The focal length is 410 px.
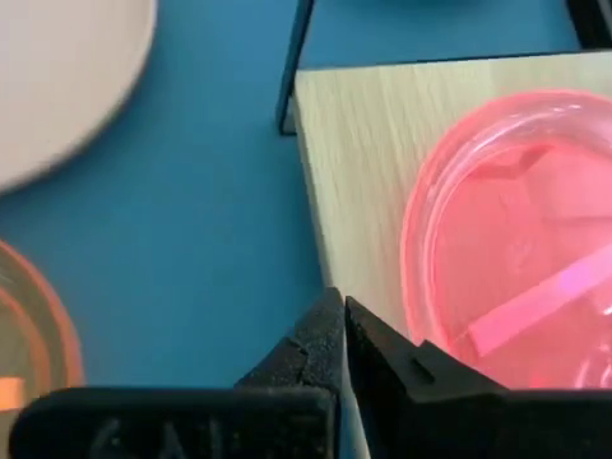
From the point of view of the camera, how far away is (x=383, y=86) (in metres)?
0.178

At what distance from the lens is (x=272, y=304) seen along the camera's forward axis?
0.628 feet

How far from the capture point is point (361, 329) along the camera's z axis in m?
0.083

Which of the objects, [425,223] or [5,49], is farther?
[5,49]

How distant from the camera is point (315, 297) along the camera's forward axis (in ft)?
0.643

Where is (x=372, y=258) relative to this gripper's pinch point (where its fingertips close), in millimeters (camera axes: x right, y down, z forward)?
(18, -8, 52)

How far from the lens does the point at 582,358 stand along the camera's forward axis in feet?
0.516

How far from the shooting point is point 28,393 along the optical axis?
16.2 cm

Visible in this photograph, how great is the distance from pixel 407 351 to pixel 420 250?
0.090 m

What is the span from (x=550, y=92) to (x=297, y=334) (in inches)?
6.24

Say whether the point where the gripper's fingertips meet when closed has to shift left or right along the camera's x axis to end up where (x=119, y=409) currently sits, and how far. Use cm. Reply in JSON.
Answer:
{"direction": "left", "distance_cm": 2.5}

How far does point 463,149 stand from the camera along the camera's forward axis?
165mm

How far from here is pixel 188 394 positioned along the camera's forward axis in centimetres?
3.6

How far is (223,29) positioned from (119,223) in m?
0.118

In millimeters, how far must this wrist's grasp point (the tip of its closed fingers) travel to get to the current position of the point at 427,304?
57

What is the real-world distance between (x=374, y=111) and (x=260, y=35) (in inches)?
3.70

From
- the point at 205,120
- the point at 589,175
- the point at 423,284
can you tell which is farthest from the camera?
the point at 205,120

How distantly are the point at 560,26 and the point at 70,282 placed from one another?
319 mm

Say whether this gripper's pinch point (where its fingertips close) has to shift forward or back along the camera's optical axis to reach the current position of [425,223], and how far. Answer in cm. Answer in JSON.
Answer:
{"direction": "forward", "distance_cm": 4.9}

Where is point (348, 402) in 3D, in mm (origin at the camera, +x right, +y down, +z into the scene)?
(15, 61, 145)

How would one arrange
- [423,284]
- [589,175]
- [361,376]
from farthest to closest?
[589,175] > [423,284] > [361,376]

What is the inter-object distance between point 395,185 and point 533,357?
0.271 feet

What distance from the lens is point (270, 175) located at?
0.207m

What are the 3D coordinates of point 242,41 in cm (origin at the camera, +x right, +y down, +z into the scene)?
(-3.4, -10.2, 22.4)

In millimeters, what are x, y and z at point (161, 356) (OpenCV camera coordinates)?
(-63, 55, 177)

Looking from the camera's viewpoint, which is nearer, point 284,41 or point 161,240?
point 161,240

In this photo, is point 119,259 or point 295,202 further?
point 295,202
